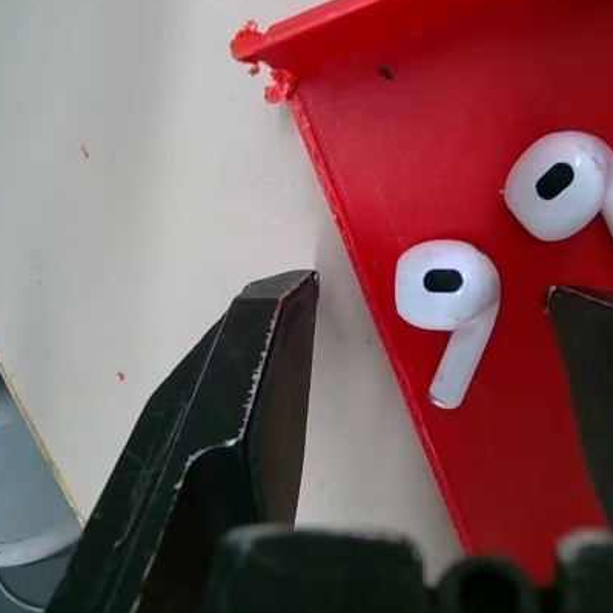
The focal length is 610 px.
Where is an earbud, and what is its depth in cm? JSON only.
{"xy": [447, 284], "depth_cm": 10.2}
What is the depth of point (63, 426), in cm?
12.2
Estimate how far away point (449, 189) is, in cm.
10.6
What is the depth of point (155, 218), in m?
0.113
